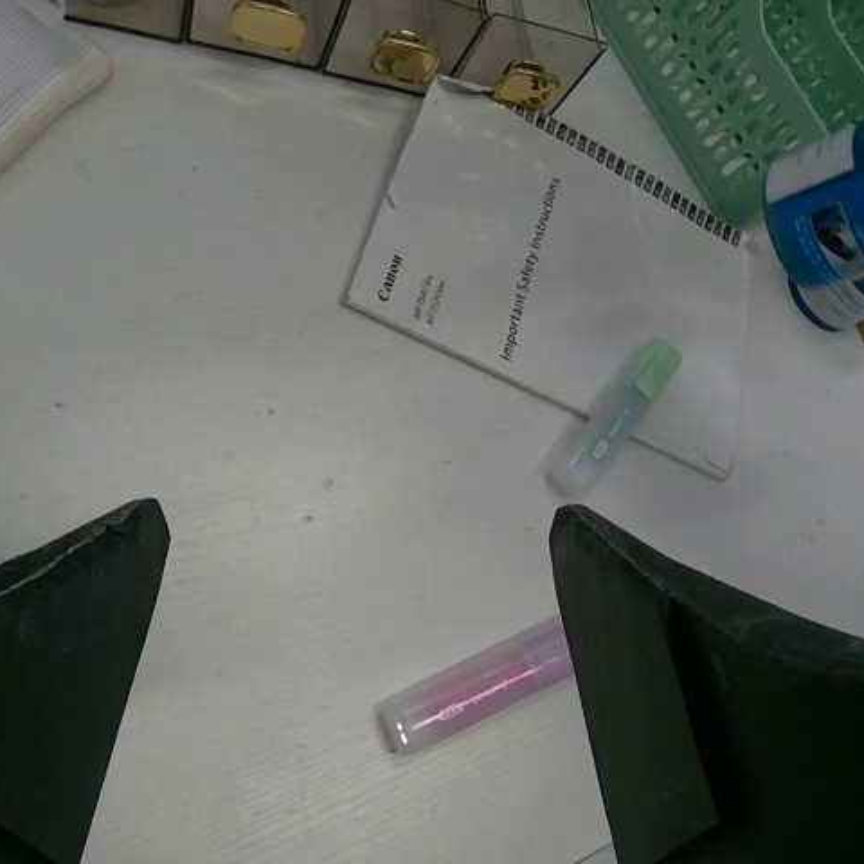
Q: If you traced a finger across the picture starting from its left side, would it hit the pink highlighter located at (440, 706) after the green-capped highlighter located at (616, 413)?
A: no
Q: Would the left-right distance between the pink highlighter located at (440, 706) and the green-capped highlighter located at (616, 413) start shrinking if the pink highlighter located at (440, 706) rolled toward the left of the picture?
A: no
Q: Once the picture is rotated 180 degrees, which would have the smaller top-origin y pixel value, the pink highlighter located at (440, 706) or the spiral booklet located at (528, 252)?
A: the pink highlighter
